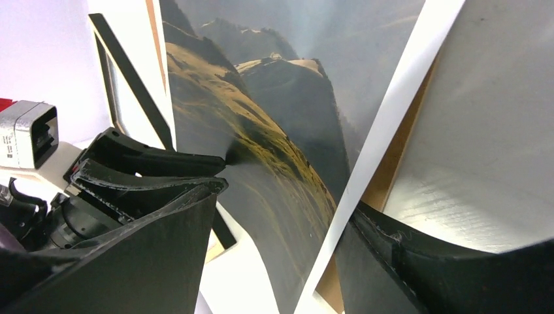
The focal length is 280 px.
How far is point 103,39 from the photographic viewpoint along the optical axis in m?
0.454

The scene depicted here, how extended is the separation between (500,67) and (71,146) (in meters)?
0.300

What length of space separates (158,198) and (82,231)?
0.076 meters

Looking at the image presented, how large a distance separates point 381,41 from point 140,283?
0.409ft

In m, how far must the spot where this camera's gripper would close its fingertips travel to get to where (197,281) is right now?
0.054

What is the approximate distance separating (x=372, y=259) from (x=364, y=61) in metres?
0.088

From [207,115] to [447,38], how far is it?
0.231 meters

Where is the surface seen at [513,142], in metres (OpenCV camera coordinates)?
(0.086, -0.005, 0.101)

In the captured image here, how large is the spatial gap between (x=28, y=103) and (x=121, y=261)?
23.4cm

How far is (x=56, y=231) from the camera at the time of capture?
25.3 cm

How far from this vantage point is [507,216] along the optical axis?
11.2 cm

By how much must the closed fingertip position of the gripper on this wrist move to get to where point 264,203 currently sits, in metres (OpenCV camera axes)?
(-0.006, 0.025, 0.115)

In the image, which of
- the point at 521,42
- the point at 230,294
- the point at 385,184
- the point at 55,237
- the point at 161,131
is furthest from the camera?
the point at 230,294

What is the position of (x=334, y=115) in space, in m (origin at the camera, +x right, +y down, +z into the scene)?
(0.033, -0.022, 0.154)

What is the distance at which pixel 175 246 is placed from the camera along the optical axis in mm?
94

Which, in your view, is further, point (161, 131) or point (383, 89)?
point (161, 131)

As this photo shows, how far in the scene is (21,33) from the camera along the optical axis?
0.532m

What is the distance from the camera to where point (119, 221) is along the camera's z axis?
0.798 ft

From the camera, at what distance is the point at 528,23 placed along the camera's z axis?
0.086 m

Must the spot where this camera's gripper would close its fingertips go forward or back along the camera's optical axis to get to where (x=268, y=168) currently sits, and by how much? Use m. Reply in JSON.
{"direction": "forward", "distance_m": 0.082}

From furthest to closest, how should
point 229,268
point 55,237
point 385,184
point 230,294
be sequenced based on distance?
point 230,294 → point 229,268 → point 55,237 → point 385,184

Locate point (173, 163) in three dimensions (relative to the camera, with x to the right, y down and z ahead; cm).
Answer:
(-10.0, 0.6, 27.9)

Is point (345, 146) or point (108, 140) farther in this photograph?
point (108, 140)

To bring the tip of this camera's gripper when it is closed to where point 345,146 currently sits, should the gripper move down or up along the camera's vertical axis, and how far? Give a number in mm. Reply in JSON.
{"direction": "up", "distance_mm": 24}

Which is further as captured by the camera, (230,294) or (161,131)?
(230,294)

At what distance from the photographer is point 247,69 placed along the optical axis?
20.5 centimetres

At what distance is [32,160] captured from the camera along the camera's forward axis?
21.0cm
